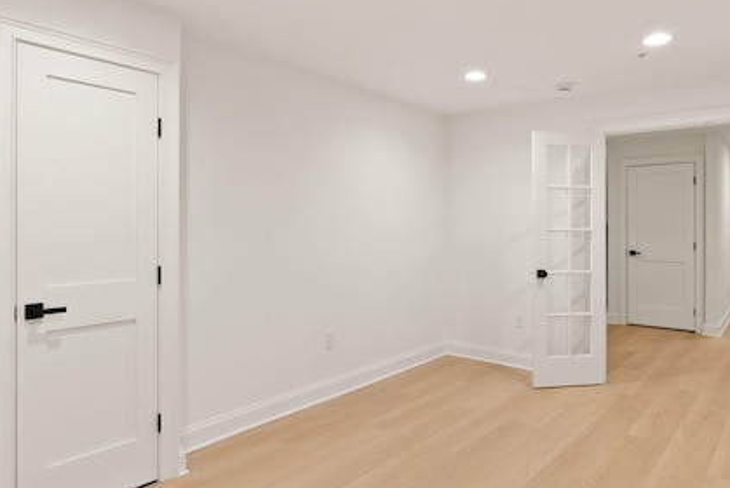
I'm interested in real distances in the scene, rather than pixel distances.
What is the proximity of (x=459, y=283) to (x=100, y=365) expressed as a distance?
11.8 feet

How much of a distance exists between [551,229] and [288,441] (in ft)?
8.84

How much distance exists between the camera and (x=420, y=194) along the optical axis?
5114mm

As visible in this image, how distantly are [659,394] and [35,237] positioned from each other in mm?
4323

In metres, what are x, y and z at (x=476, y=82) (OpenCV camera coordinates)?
(0.91, -1.31, 4.18)

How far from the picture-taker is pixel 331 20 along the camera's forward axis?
2924mm

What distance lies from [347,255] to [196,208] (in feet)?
4.83

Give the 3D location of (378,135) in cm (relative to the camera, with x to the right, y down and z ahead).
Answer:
(13, -97, 459)

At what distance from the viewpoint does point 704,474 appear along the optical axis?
9.24 feet

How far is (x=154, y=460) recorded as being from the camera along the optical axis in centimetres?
282

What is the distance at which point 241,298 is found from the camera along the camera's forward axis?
348 centimetres

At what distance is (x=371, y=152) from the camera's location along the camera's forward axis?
14.8 feet

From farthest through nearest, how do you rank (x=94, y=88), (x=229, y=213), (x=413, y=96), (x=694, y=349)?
1. (x=694, y=349)
2. (x=413, y=96)
3. (x=229, y=213)
4. (x=94, y=88)

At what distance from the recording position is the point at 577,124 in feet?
15.0

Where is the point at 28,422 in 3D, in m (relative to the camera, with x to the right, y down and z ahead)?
(-1.47, 0.78, 2.35)

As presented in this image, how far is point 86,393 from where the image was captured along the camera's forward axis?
2.54 m

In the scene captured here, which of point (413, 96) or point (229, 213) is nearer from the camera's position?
point (229, 213)

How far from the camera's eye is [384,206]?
4672mm

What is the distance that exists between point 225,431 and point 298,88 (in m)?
2.42

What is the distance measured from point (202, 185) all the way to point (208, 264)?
1.60 ft

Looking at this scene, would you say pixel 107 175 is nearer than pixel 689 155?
Yes

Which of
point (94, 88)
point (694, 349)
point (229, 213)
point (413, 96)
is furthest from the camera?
point (694, 349)

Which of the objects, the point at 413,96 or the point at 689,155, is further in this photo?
the point at 689,155
